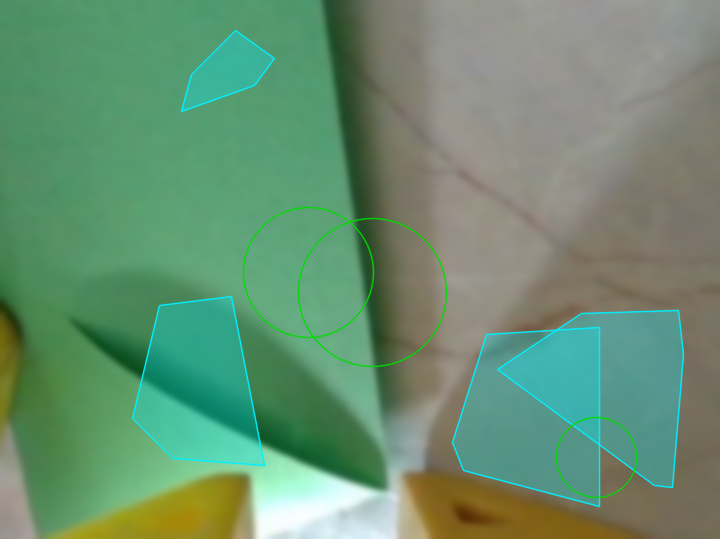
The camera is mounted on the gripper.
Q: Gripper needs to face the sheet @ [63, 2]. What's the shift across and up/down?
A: left: 2.8 centimetres, up: 5.1 centimetres
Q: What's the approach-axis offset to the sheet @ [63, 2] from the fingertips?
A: about 2.2 centimetres
